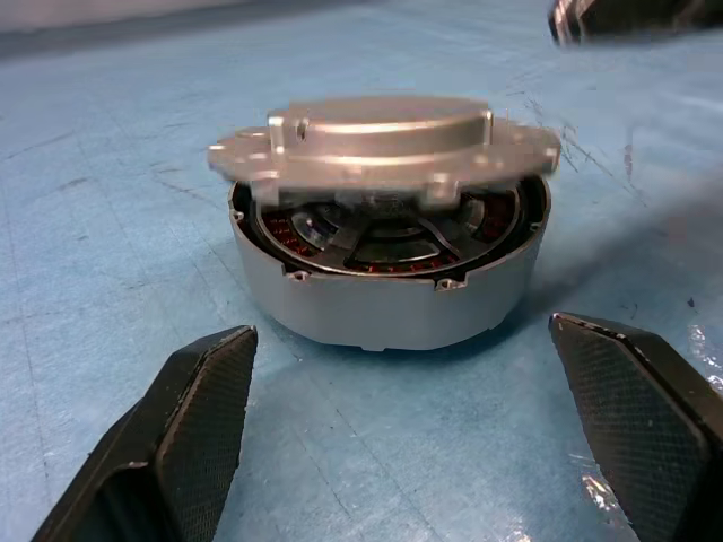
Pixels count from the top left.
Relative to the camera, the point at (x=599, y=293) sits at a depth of 0.145 m.
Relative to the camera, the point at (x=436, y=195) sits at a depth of 0.094 m.
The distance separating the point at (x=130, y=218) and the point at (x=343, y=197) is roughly 0.130 m.
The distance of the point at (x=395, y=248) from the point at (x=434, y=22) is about 0.401 m.
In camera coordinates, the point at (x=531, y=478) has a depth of 0.100 m.
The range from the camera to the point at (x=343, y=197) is 0.097 m.
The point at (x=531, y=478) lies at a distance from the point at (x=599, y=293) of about 0.073 m.
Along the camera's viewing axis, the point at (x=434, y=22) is 0.430 m out.
